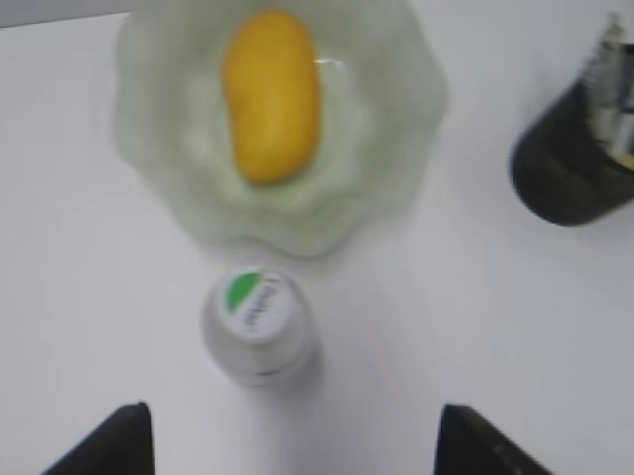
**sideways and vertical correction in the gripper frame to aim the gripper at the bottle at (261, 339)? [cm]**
left 1.1 cm; down 3.9 cm

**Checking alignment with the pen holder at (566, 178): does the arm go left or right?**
right

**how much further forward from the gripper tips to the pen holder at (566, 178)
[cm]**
approx. 29.7 cm

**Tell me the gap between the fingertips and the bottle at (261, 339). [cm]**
approx. 13.2 cm

